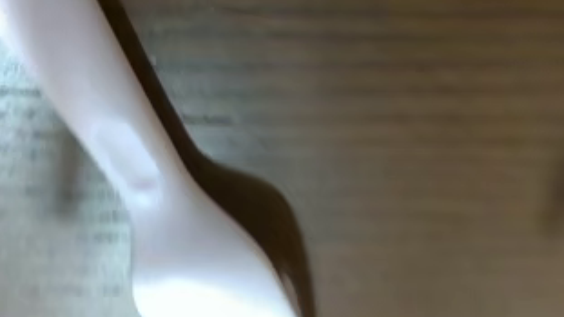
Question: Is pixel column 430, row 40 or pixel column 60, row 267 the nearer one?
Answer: pixel column 430, row 40

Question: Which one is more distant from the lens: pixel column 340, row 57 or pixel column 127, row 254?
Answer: pixel column 127, row 254

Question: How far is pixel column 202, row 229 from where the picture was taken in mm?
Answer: 99

